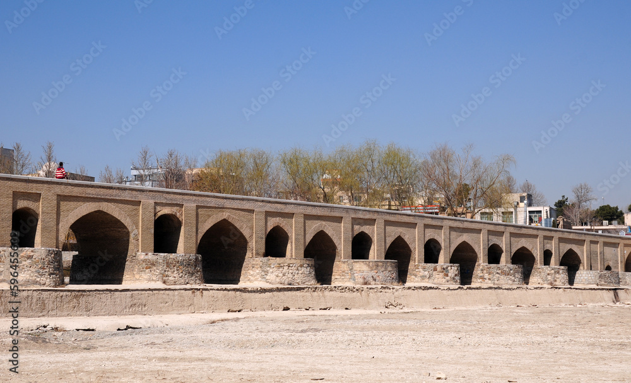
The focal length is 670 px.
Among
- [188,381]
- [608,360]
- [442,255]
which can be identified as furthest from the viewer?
[442,255]

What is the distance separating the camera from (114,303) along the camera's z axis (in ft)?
57.9

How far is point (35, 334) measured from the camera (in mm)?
13727

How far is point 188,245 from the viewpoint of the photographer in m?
23.4

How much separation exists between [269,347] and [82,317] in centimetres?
664

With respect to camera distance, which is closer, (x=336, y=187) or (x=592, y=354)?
(x=592, y=354)

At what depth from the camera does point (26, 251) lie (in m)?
18.5

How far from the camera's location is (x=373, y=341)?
13.1 meters

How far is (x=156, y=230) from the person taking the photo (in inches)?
971

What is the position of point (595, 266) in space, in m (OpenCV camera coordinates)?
(18.03, 4.85, 43.31)

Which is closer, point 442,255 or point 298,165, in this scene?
point 442,255

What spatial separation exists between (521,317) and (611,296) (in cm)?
1341

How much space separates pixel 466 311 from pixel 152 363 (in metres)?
14.5

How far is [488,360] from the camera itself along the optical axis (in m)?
10.9

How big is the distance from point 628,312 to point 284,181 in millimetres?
25998

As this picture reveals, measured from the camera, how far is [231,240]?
25609 mm

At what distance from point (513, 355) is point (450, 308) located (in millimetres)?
12750

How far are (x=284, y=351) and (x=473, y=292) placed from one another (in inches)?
646

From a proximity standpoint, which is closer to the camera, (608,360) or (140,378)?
(140,378)

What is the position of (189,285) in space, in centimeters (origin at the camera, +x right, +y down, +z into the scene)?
(-405, 302, 2170)

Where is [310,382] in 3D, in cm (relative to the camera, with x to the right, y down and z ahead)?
(-7, 250, 880)

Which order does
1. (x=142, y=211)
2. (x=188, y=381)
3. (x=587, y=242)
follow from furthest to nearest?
(x=587, y=242) > (x=142, y=211) > (x=188, y=381)

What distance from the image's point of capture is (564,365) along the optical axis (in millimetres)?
10438
